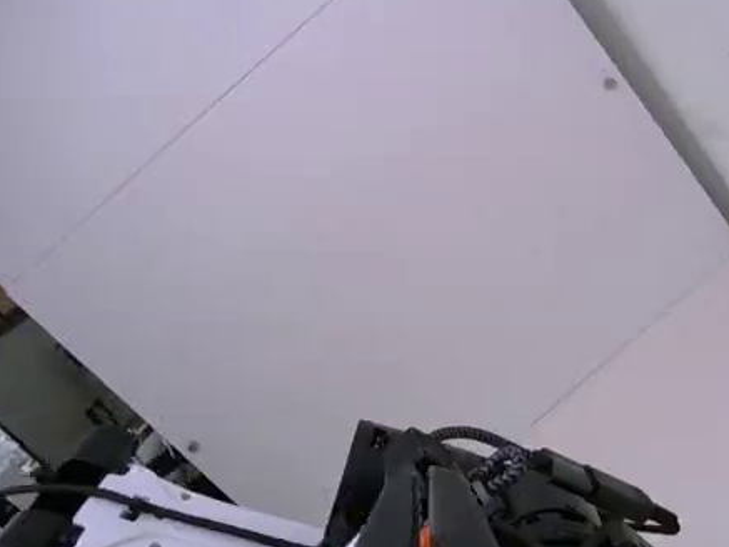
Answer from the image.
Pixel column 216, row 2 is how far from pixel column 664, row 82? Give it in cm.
~56.6 cm.

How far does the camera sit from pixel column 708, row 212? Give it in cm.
~86.8 cm.

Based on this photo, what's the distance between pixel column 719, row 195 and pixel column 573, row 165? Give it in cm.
~22.0 cm.

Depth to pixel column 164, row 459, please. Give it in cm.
~187.0 cm.

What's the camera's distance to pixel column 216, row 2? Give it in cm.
~78.2 cm.

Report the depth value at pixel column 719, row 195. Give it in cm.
~86.4 cm.

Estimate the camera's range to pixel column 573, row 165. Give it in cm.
~84.6 cm.

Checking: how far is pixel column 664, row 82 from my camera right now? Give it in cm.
~80.9 cm.

